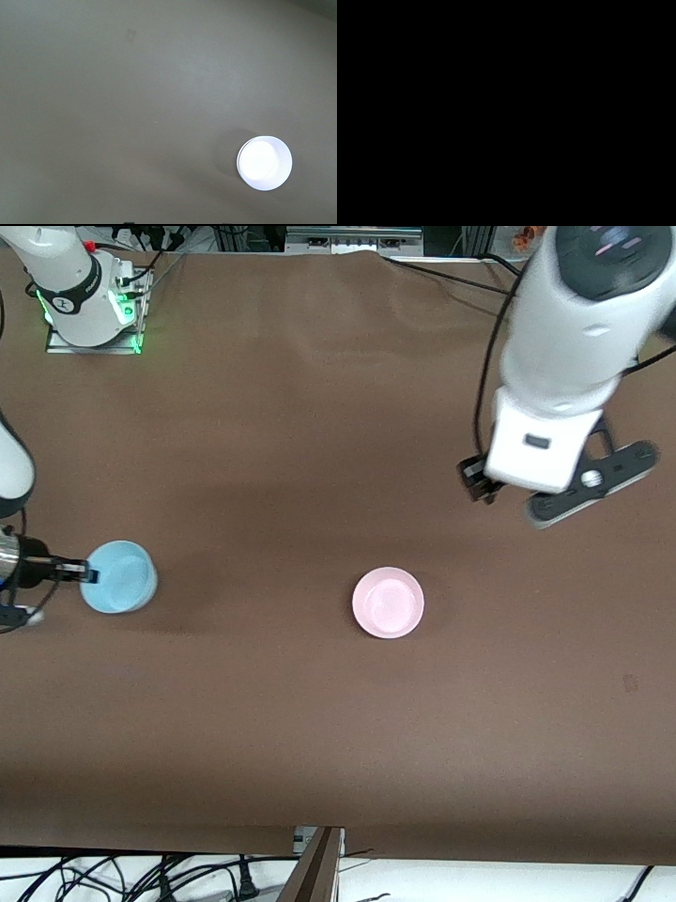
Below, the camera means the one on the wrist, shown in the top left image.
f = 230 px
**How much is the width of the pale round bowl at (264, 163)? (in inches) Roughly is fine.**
5 in

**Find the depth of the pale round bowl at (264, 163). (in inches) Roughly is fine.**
22 in

